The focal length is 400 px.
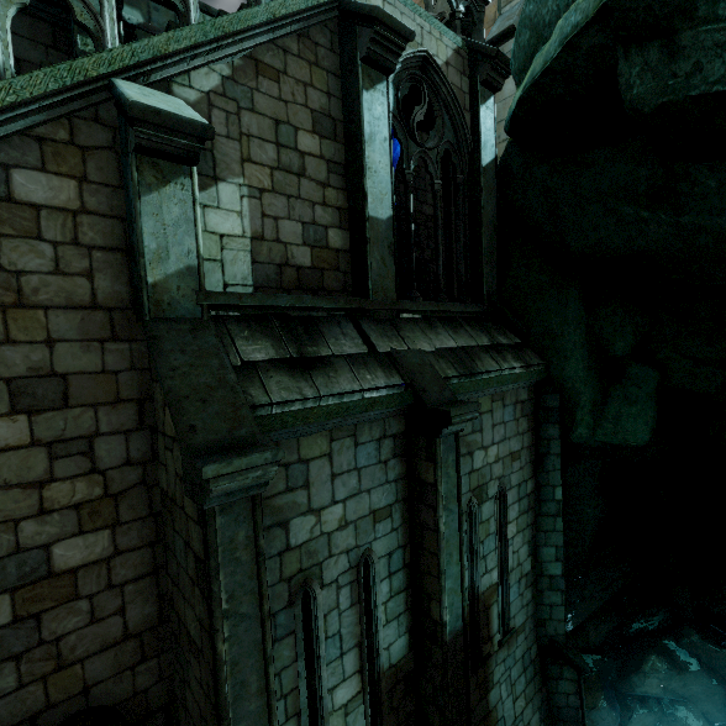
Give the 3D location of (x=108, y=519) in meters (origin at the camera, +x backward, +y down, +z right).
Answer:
(-4.22, 1.69, -2.73)

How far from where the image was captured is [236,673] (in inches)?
139

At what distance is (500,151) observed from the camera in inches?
447

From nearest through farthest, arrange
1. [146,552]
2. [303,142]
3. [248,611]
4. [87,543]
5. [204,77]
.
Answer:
[248,611] < [87,543] < [146,552] < [204,77] < [303,142]

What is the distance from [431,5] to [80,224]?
7.52 meters

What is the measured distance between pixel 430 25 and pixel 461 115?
157 centimetres

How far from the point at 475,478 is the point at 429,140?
21.1 ft

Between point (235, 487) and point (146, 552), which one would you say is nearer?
point (235, 487)

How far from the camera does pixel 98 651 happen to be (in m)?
4.15

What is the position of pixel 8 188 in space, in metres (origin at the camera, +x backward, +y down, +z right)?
(-3.74, -1.62, -3.30)

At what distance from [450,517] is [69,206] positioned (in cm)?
587

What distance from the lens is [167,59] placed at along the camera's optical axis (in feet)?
14.8

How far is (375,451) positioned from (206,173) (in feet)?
13.6

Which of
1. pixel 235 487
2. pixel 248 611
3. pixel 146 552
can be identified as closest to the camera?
pixel 235 487

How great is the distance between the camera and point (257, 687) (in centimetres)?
366

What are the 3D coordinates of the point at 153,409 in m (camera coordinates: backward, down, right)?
(-4.41, 0.52, -2.32)

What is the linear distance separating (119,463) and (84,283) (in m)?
1.94

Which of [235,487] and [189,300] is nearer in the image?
[235,487]

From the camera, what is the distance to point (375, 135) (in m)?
6.19

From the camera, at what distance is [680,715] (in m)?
12.8

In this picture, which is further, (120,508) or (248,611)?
(120,508)

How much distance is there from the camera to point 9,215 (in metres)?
3.74

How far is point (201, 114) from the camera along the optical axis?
4898mm
